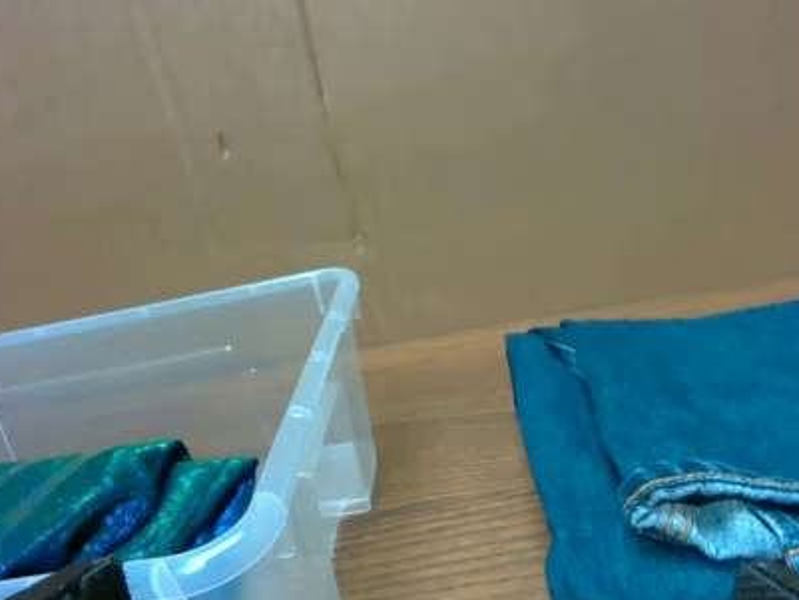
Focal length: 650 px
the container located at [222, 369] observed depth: 45.8 centimetres.
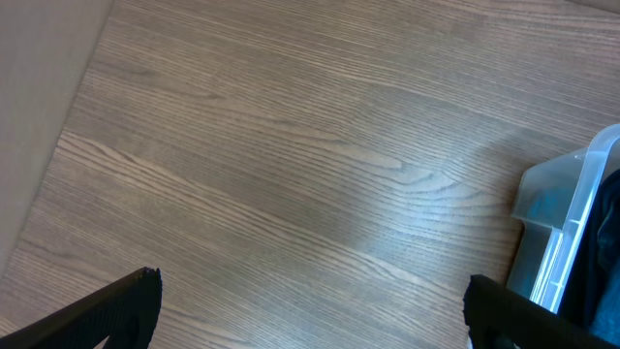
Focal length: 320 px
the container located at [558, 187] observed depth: 28.5 centimetres.
